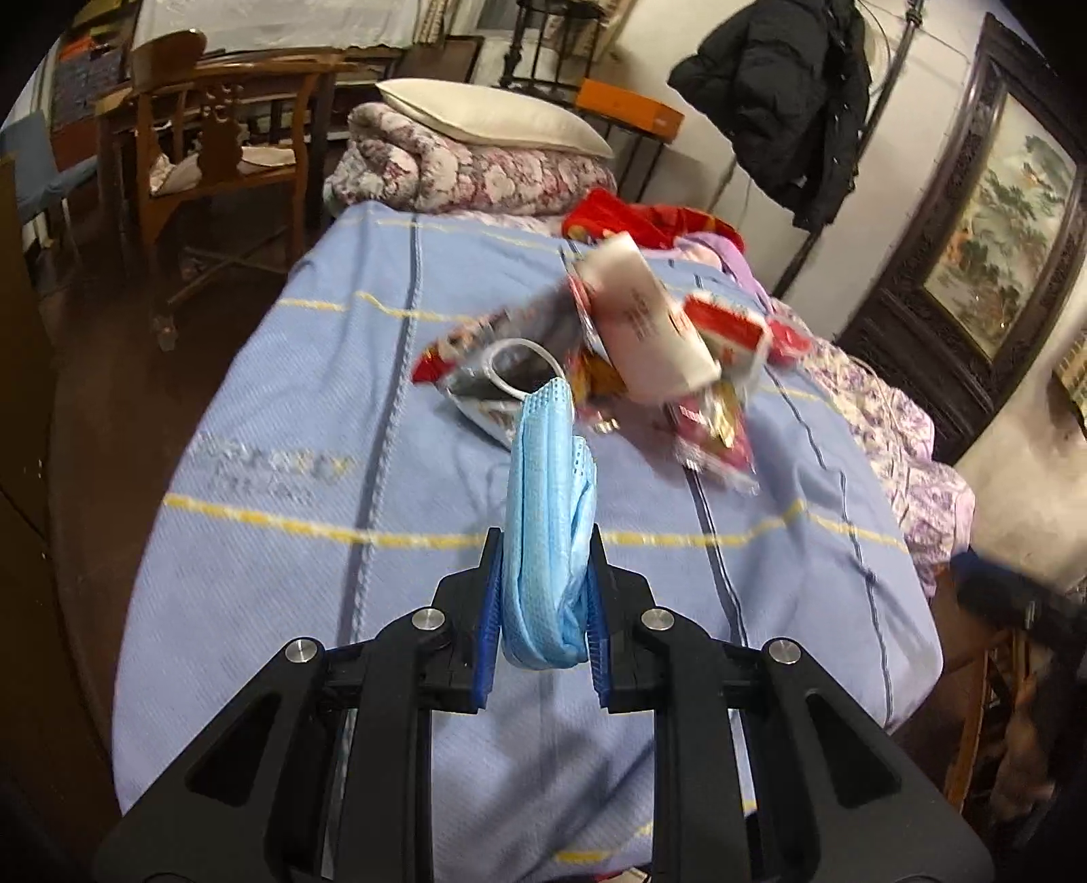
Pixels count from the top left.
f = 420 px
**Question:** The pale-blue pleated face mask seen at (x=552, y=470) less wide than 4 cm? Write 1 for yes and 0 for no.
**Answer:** 1

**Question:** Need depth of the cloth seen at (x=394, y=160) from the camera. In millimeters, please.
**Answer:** Roughly 747 mm

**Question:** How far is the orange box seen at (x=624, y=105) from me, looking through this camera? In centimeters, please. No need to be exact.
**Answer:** Roughly 109 cm

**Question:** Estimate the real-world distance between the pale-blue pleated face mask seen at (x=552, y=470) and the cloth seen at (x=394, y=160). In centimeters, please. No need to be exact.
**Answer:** Roughly 96 cm

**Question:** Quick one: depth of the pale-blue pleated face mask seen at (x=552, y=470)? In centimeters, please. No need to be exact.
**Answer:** Roughly 10 cm

